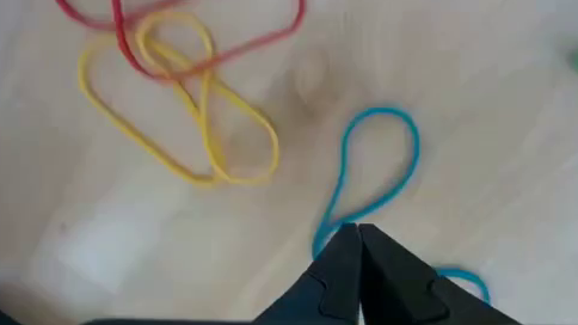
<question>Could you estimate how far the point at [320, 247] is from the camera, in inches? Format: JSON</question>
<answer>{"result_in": 6.5}</answer>
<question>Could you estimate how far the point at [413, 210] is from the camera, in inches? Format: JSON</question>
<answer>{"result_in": 6.1}</answer>
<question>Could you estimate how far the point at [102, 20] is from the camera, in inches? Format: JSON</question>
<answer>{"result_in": 6.0}</answer>
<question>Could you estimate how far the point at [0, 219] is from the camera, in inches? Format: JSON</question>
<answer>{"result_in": 7.6}</answer>
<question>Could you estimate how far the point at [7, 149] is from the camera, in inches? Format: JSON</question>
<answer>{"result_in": 7.1}</answer>
